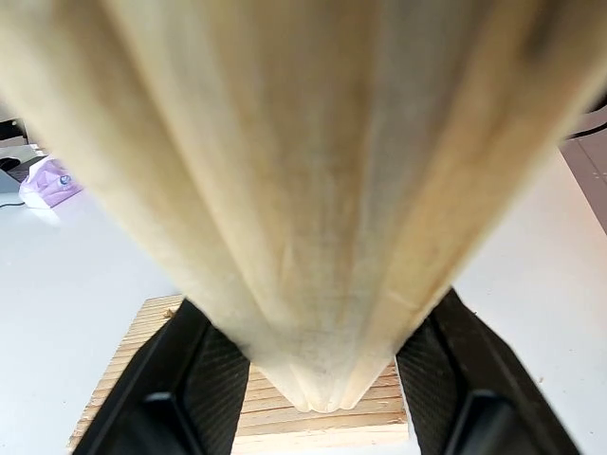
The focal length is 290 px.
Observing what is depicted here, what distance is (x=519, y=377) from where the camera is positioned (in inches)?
2.23

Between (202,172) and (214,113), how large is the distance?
0.010m

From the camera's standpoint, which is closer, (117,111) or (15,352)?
(117,111)

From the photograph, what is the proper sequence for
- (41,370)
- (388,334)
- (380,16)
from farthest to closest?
(41,370)
(388,334)
(380,16)

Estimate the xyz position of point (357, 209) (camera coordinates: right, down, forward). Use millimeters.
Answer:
(8, -7, 52)

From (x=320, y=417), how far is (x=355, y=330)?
0.263 ft

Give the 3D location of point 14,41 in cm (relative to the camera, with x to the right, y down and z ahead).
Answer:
(-6.1, -4.2, 5.7)

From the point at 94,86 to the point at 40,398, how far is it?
307 mm

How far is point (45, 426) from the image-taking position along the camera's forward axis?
0.721ft

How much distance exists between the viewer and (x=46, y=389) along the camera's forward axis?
0.245 m

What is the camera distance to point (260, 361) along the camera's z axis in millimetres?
74

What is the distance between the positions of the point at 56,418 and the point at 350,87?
1.043 feet

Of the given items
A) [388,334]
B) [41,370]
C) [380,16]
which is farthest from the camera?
[41,370]

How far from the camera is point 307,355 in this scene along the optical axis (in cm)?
7.0

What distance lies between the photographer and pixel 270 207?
52 mm

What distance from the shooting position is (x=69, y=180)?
1.766 ft

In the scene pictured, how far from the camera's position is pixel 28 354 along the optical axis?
27.6cm

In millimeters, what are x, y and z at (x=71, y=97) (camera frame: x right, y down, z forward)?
(-48, -30, 57)

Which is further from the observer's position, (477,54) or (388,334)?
(388,334)

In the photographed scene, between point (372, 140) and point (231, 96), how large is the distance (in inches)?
0.94

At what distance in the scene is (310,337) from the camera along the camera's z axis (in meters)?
0.065

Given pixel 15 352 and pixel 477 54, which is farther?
pixel 15 352
